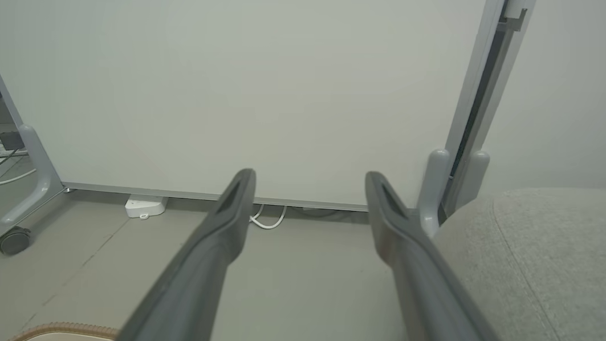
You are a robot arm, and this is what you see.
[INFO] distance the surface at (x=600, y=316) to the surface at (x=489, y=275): 7.5 centimeters
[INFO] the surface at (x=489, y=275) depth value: 22.8 centimeters
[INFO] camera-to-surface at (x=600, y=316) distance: 15.9 centimeters
